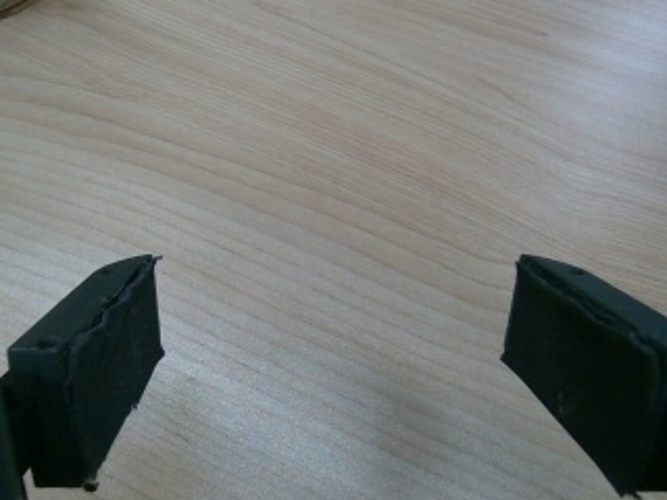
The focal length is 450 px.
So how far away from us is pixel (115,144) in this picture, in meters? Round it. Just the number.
0.16
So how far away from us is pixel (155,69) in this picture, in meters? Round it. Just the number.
0.19
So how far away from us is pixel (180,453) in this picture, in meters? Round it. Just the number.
0.11
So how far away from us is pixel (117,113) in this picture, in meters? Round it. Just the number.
0.17
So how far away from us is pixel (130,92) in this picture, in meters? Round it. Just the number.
0.18
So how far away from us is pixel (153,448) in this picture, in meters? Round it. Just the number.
0.11
